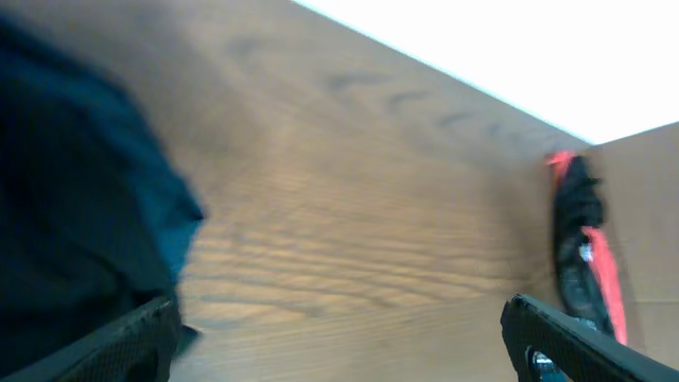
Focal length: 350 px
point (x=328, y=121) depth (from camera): 373 millimeters
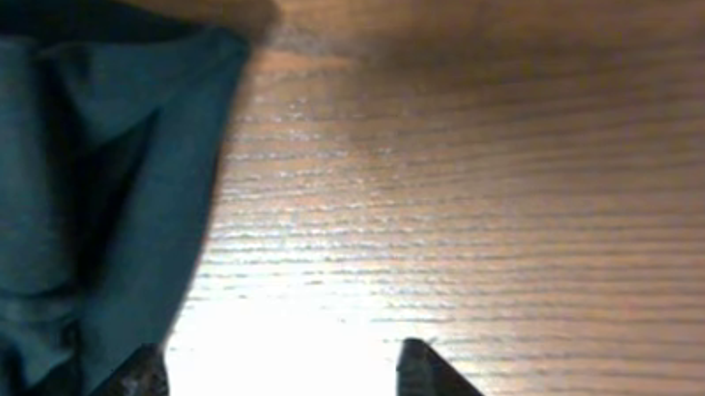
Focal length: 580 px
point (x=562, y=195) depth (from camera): 169 millimeters
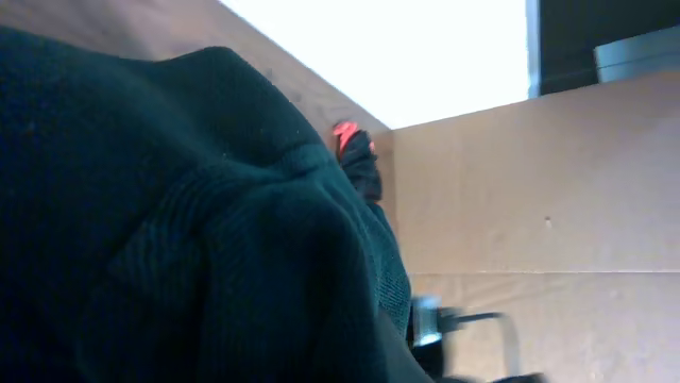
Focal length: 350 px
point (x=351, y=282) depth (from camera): 66 millimeters
